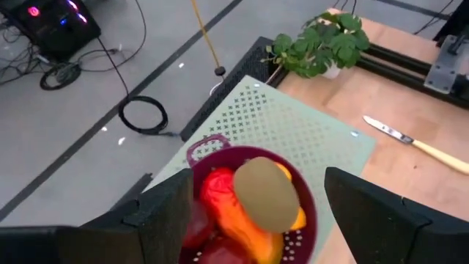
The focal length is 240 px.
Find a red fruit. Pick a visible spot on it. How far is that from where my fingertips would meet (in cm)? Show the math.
Where the fingertips would meet: pixel (258, 175), depth ≈ 11.0 cm
Red fruit: pixel (201, 226), depth ≈ 21.5 cm
Ahead = object depth - fingertip depth = 21.5 - 11.0 = 10.5 cm
Right of the fingertips ≈ -4.2 cm
Down from the fingertips ≈ 6.5 cm
Distance = √(ahead² + right² + down²) = √(10.5² + (-4.2)² + 6.5²) = 13.0 cm
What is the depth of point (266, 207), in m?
0.206
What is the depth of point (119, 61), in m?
1.920
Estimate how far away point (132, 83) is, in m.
1.788
